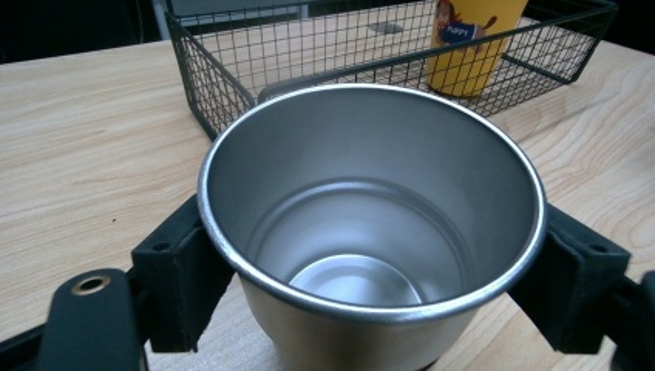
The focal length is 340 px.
3D dist pixel 141,214 to the steel cup seen at 371,224: 14.9 centimetres
depth order the steel cup seen at 371,224 vs pixel 11,224 - farther: Pixel 11,224
pixel 553,286 vs pixel 70,102 nearer camera: Pixel 553,286
depth at pixel 342,30: 45.9 centimetres
